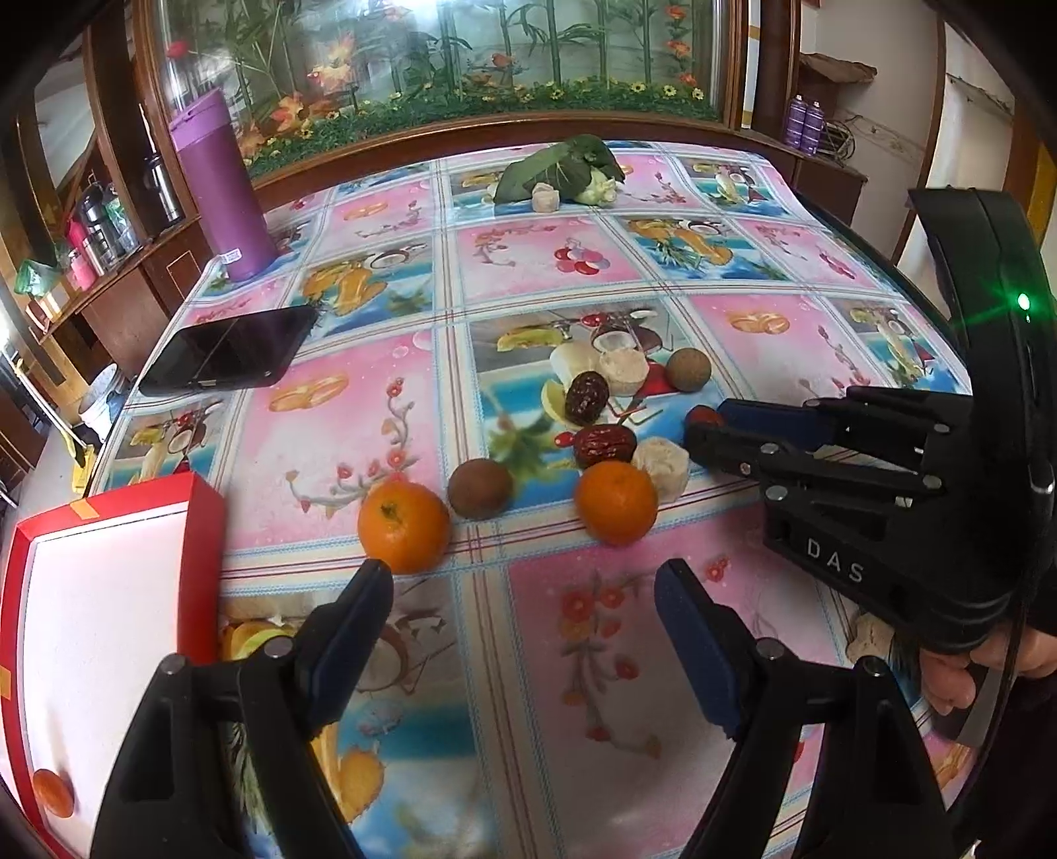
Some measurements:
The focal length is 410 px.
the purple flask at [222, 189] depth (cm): 25
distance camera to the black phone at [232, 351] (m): 0.23
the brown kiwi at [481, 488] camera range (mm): 151
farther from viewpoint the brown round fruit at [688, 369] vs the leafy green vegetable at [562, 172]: leafy green vegetable
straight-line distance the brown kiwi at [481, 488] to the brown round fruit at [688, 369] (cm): 12
